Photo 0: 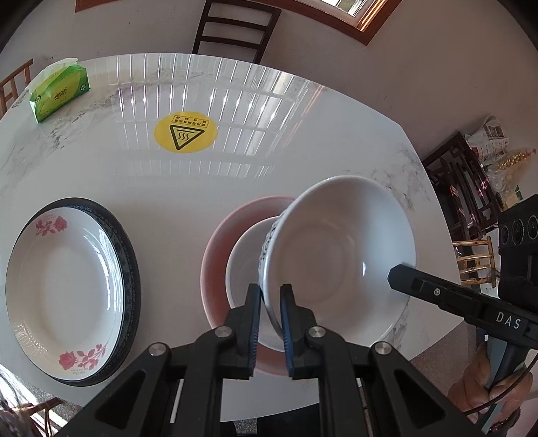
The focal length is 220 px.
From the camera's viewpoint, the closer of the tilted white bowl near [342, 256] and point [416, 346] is the tilted white bowl near [342, 256].
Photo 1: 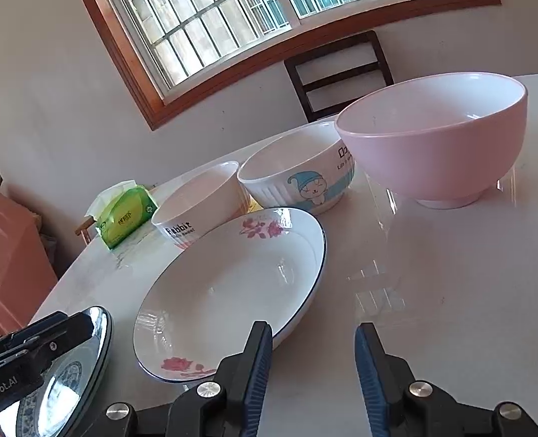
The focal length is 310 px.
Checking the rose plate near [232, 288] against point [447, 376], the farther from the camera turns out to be the rose plate near [232, 288].
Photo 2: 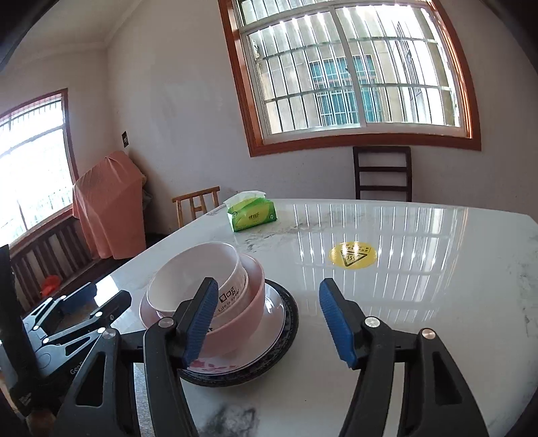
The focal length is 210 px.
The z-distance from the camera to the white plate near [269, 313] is 25.1 centimetres.
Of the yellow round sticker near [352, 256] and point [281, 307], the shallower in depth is point [281, 307].
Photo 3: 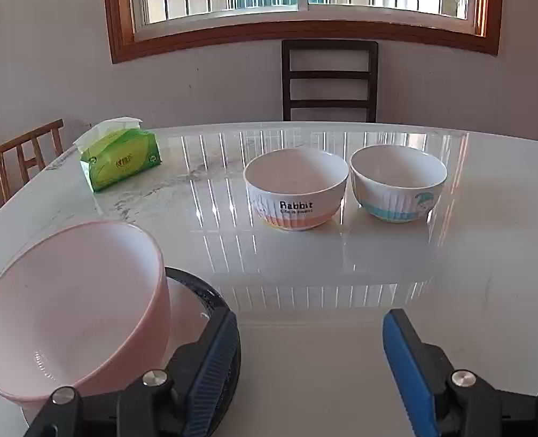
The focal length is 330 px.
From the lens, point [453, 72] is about 102.1 centimetres away.
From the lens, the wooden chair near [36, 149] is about 120.3 centimetres away.
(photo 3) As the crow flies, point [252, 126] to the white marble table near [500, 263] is 52.6 centimetres.
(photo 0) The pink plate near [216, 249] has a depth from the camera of 15.0 centimetres.
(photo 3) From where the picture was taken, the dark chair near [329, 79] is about 110.4 centimetres away.
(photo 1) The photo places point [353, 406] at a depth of 12.6 centimetres.
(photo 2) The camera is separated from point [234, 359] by 19.4 centimetres.
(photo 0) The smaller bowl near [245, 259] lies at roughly 15.7 centimetres from the camera.
